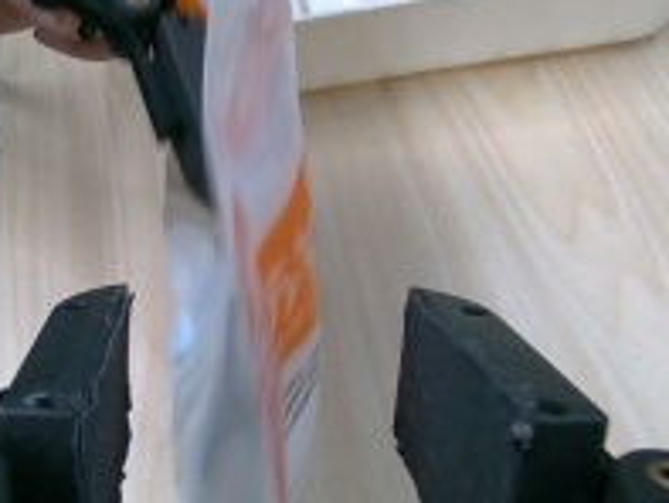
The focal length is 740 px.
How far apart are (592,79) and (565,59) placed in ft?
0.055

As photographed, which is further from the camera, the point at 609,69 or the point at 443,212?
the point at 609,69

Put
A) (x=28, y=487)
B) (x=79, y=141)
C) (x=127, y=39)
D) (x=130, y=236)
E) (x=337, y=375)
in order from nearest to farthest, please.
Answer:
(x=28, y=487) → (x=127, y=39) → (x=337, y=375) → (x=130, y=236) → (x=79, y=141)

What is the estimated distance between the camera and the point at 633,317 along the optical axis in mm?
293

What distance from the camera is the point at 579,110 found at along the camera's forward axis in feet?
1.159

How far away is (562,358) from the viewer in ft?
0.927

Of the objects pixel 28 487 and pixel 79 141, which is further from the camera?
pixel 79 141

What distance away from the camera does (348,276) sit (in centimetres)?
30.1

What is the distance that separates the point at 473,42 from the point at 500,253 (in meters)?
0.100

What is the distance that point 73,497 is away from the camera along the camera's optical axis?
6.8 centimetres

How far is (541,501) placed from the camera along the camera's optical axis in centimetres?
7.6

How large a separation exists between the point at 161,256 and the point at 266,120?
0.561ft

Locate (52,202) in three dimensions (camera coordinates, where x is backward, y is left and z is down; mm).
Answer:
(-320, 128, -23)

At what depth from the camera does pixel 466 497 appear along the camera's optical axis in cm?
8.5

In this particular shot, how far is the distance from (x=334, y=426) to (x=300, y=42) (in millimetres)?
161

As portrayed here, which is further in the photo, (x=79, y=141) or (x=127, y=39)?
(x=79, y=141)

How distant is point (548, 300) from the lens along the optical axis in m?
0.297

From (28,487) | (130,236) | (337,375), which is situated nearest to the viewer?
(28,487)

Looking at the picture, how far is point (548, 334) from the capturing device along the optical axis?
0.944 ft

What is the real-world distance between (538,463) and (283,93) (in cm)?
9.9

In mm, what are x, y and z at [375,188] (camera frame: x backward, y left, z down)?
(-327, -16, -27)

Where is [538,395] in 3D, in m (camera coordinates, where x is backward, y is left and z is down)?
(-0.077, -0.020, 0.014)
